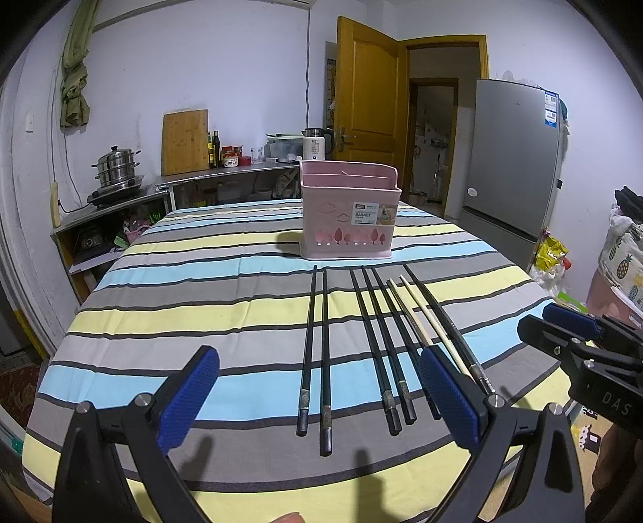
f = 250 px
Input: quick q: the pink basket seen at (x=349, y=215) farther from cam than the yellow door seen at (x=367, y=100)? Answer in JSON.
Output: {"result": false}
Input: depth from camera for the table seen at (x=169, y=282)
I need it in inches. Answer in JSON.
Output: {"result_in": 12}
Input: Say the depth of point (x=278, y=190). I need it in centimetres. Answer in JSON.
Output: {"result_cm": 172}
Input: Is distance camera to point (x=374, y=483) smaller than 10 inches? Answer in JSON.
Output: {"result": true}
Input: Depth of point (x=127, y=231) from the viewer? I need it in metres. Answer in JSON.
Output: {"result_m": 1.00}
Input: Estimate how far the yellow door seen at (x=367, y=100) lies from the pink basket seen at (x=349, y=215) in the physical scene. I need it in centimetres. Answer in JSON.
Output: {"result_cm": 177}
